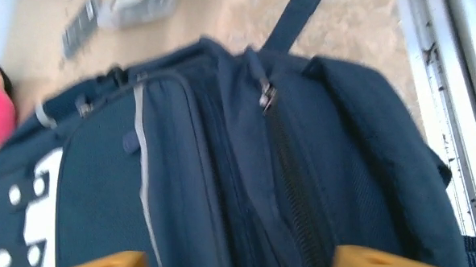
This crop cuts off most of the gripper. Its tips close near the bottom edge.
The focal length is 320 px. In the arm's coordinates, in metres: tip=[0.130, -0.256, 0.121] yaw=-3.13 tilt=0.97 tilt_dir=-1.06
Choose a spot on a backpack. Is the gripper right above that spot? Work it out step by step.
Backpack: at (208, 160)
Spot straight below the gripper: (354, 264)
Gap right in the picture ≈ -0.038 m
Gap up in the picture ≈ 0.046 m
Picture right, in the arm's axes = (cos(yaw), sin(yaw)) = (cos(-3.13), sin(-3.13)) = (-1.000, -0.012)
Picture up, in the arm's axes = (-sin(yaw), cos(yaw)) = (0.012, -1.000)
Move = gap right · picture right + gap up · picture up = -0.038 · (-1.000, -0.012) + 0.046 · (0.012, -1.000) = (0.039, -0.046) m
Goal = tip + move = (0.130, -0.256) + (0.039, -0.046) = (0.169, -0.302) m
Distance to move = √(0.039² + (-0.046)²) = 0.060 m
Lined up (within 0.02 m)? 0.060 ≥ 0.02, so no
